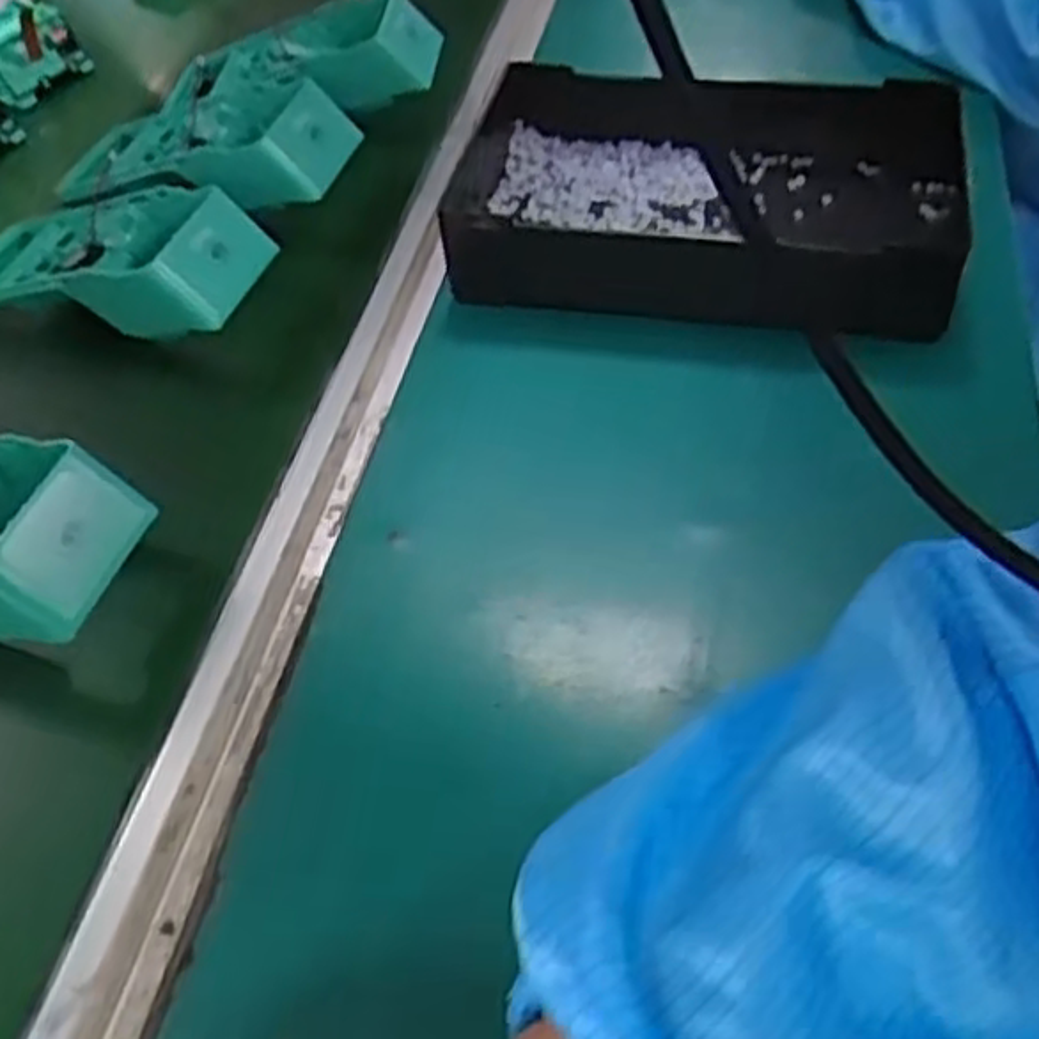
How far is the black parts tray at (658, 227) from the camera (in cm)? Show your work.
Opposite edges: (447, 191), (969, 214)
Actual size ≈ 28.6 cm
Apparent size = sqrt((969 - 447)^2 + (214 - 191)^2) = 523 px
Focal length ≈ 1090 px
Depth = focal length * actual size / apparent size = 1090 * 28.6 / 523 = 59.6 cm
